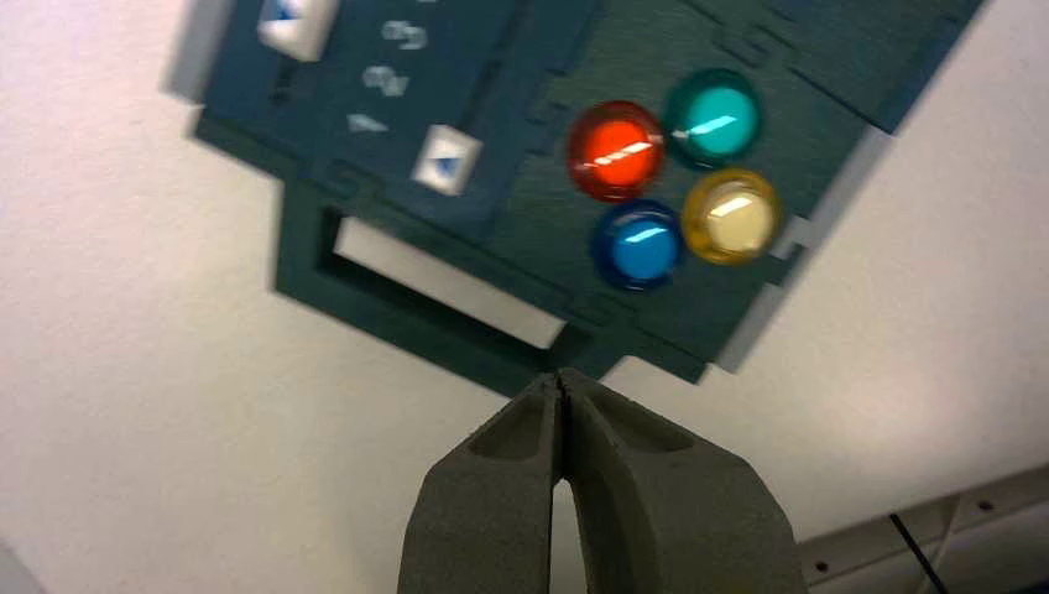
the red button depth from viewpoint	0.17 meters
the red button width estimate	0.03 meters
